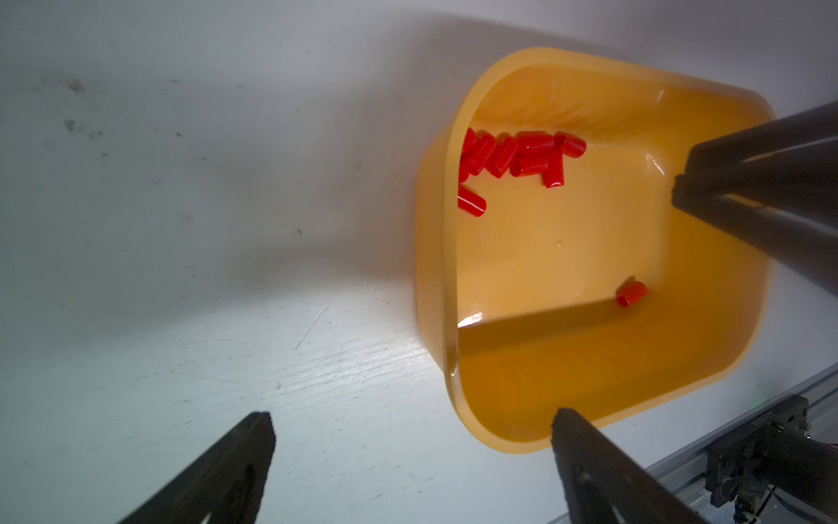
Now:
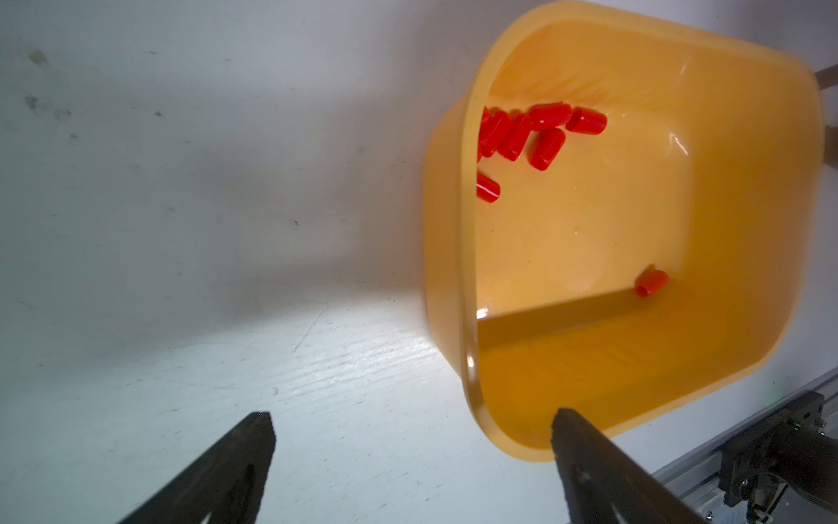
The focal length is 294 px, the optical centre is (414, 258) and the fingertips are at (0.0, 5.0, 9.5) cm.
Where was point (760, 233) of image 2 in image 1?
[729, 248]
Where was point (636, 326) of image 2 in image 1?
[617, 333]
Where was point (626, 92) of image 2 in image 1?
[603, 119]
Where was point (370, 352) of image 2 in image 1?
[366, 350]
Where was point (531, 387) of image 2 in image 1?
[515, 388]
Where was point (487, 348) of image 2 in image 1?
[473, 351]
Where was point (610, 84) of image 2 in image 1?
[586, 113]
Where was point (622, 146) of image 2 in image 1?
[602, 167]
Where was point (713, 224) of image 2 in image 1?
[688, 239]
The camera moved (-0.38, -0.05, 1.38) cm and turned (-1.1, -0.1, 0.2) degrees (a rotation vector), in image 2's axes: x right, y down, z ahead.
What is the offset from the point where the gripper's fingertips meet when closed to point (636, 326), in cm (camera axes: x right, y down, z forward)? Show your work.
Same point in image 1: (617, 333)
Lens distortion: small
Corrected for the turn = (617, 333) rotated by (1.1, 0.1, -0.2) degrees = (617, 326)
Parallax in x = 617 - 636 = -19 px
Pixels from centre = 617 - 414 = 203 px
Depth = (focal length * move right - pixels from centre * move ahead) / parallax = (294 * (-0.38) - 203 * 1.38) / (-19) = (-111.72 - 280.14) / (-19) = -391.86 / (-19) = 20.6 cm
Right of the camera: about 15.6 cm
Down from the camera: about 4.5 cm
Offset = (right, down, depth) - fingertips = (15.6, 4.5, 20.6) - (0.0, 5.0, 9.5) = (15.6, -0.5, 11.1) cm
Would the fingertips close on that exact spot? no
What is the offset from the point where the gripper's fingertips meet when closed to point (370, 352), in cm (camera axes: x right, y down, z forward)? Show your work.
Same point in image 1: (366, 350)
Lens distortion: small
Corrected for the turn = (366, 350) rotated by (1.1, 0.1, -0.2) degrees = (367, 344)
Parallax in y = 344 - 352 = -8 px, too small to triangulate
Depth: about 15.8 cm
Right of the camera: about -2.4 cm
Down from the camera: about 4.7 cm
Offset = (right, down, depth) - fingertips = (-2.4, 4.7, 15.8) - (0.0, 5.0, 9.5) = (-2.4, -0.3, 6.3) cm
Would the fingertips close on that exact spot? no
